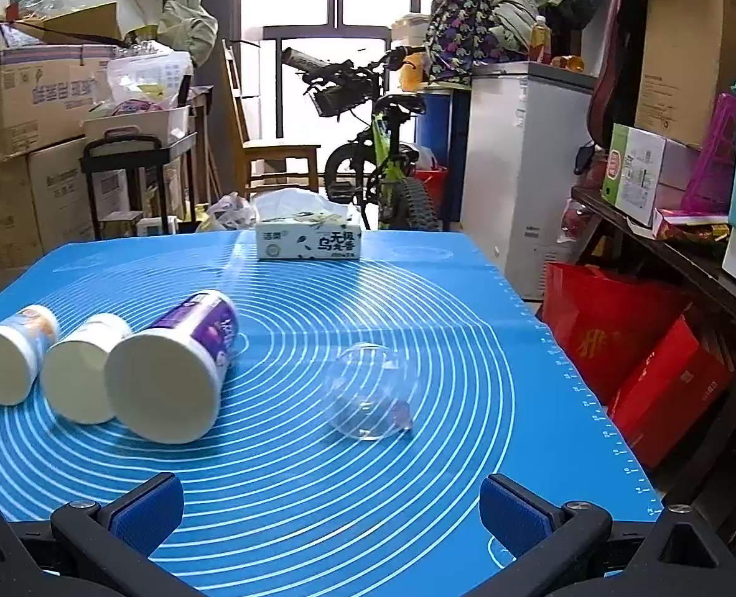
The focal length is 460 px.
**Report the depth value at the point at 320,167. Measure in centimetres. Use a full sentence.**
The point at 320,167 is at a depth of 195.4 cm.

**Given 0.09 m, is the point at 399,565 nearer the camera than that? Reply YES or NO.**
NO.

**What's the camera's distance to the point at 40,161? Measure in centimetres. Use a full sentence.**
The distance from the camera to the point at 40,161 is 75.4 cm.

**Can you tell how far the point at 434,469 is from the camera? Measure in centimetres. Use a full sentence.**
The camera sees the point at 434,469 at a depth of 27.1 cm.

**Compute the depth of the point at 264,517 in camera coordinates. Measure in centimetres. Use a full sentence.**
The camera sees the point at 264,517 at a depth of 22.9 cm.

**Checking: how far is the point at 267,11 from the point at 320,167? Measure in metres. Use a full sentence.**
The segment joining the point at 267,11 and the point at 320,167 has a length of 1.571 m.

